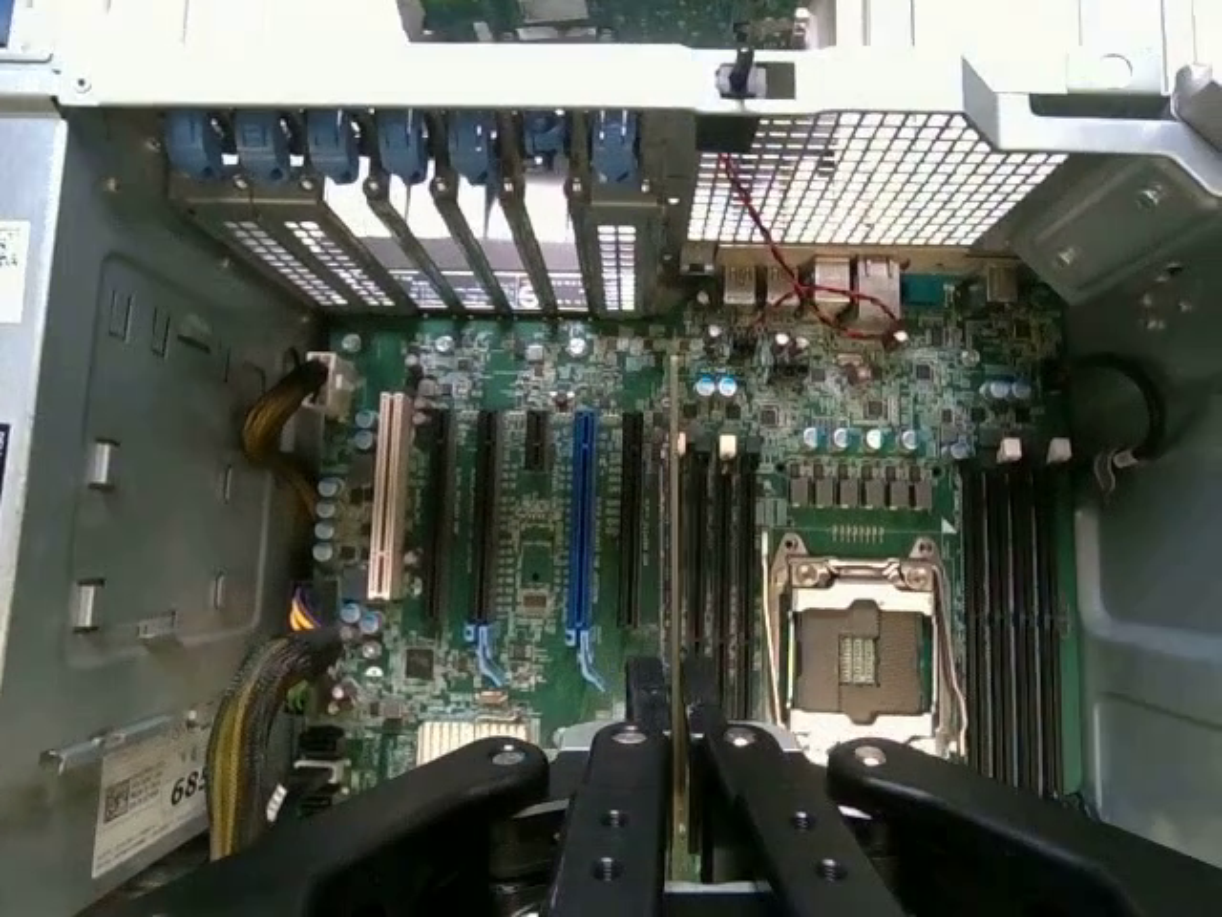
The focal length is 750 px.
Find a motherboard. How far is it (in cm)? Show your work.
Location: (506, 520)
Edges: (313, 533), (1068, 531)
Apparent size = √((1068 - 313)² + (533 - 531)²) = 755 px
Actual size ≈ 31.6 cm
Distance from the camera = focal length × actual size / apparent size = 750 × 31.6 / 755 = 31.4 cm
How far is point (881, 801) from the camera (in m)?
0.10
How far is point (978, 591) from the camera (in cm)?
30.8
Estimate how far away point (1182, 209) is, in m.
0.20
